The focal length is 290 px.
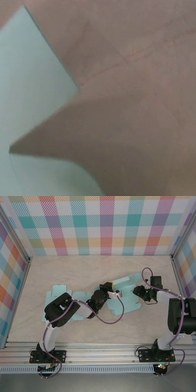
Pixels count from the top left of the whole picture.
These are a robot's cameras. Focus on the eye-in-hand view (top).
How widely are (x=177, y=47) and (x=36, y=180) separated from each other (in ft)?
0.301

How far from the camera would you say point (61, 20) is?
0.458 ft

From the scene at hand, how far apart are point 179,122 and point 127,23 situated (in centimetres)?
4.5

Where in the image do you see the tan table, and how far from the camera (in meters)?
(187, 53), 0.112 meters

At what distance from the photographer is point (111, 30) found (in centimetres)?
12.7

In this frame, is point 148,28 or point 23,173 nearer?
point 148,28

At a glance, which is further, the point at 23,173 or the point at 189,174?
the point at 23,173

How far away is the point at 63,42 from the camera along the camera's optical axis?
139 mm

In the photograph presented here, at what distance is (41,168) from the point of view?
14.4 centimetres

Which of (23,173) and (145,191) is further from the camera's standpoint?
(23,173)

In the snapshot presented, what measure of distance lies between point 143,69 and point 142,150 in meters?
0.032

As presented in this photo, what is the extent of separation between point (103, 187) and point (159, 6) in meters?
0.078

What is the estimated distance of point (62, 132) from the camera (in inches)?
5.44

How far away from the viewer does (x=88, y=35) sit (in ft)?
0.435

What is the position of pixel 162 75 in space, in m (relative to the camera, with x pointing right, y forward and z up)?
(0.024, 0.117, 0.008)

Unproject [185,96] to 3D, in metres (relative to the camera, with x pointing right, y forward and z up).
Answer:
(0.032, 0.112, 0.000)

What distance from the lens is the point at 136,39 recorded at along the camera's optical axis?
12.2 centimetres

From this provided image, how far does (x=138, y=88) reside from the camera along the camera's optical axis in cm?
12.1
